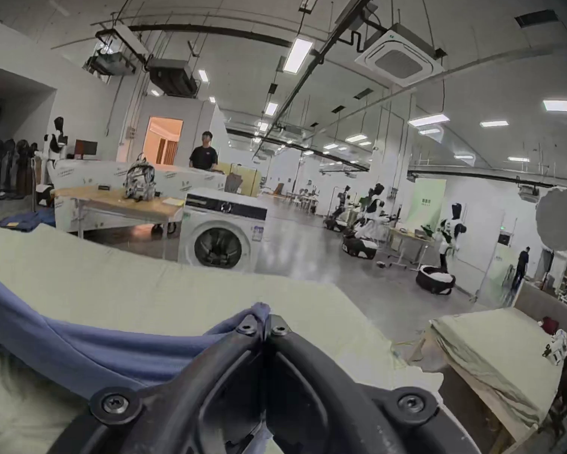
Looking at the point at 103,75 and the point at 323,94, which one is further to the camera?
the point at 323,94

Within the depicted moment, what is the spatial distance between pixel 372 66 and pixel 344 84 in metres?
4.388

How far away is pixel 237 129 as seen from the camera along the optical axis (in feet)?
24.027

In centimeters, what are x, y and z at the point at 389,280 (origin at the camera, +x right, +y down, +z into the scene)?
(177.4, 88.6, 322.8)

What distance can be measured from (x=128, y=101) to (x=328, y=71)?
6.106m

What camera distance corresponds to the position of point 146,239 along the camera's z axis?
2400mm

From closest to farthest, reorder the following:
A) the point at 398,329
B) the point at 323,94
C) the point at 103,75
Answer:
the point at 398,329, the point at 103,75, the point at 323,94

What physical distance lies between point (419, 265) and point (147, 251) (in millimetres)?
4986

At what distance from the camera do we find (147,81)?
4.475 meters

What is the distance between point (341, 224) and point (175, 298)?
20.425ft

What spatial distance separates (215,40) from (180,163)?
3968mm

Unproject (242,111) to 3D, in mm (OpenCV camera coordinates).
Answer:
(-1458, -4298, 7096)

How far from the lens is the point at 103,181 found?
5.253ft

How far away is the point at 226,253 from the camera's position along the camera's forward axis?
1.546 meters

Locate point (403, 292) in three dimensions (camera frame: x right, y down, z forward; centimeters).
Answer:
(181.4, 97.4, 282.3)

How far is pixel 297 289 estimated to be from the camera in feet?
3.157

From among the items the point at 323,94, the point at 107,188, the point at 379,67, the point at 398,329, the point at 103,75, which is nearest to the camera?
the point at 107,188

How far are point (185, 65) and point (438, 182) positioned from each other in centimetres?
636.3

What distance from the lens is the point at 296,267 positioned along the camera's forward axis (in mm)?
3058

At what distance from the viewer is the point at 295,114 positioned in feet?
24.731

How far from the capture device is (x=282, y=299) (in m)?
0.847

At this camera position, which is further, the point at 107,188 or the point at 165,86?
the point at 165,86

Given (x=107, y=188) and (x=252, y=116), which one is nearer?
(x=107, y=188)
